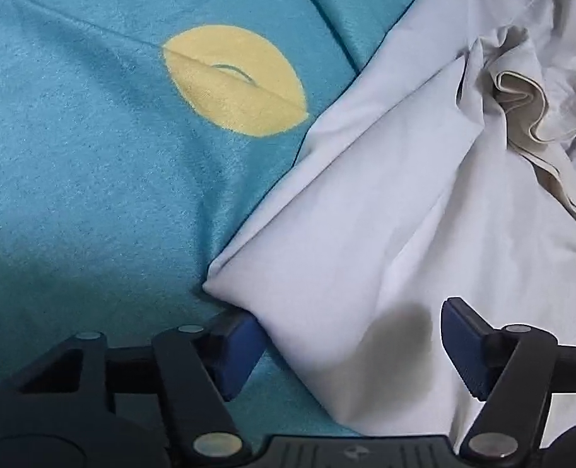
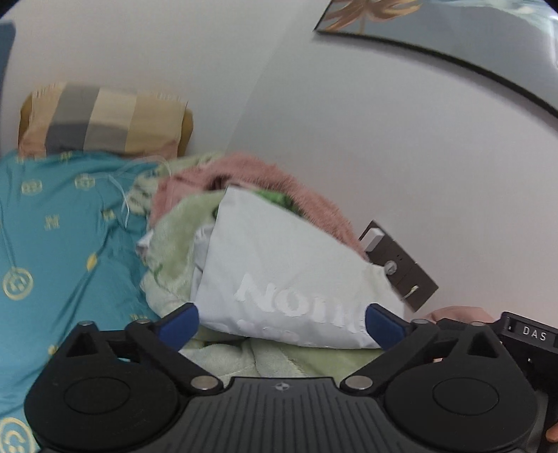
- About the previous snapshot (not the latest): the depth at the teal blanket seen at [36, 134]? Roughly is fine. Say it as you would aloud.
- fifteen centimetres
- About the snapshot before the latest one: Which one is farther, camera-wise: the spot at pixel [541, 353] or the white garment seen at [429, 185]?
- the white garment seen at [429, 185]
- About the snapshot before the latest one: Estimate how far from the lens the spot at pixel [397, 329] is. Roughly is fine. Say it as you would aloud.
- eighteen centimetres
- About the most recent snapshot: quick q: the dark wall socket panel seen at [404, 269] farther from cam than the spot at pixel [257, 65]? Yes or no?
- no
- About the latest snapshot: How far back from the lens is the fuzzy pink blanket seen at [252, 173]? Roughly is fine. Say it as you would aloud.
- fifty-five centimetres
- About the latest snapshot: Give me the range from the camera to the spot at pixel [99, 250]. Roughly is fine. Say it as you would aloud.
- forty-six centimetres
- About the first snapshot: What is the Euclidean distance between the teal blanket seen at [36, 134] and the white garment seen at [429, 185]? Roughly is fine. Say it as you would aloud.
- sixteen centimetres
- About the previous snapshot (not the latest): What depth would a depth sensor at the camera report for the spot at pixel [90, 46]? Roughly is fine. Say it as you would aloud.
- sixteen centimetres
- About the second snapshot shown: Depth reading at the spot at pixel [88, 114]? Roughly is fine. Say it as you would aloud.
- seventy-four centimetres
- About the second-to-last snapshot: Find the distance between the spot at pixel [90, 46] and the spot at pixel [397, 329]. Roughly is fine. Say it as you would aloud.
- sixteen centimetres
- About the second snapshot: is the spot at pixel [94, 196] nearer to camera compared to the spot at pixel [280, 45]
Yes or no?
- yes
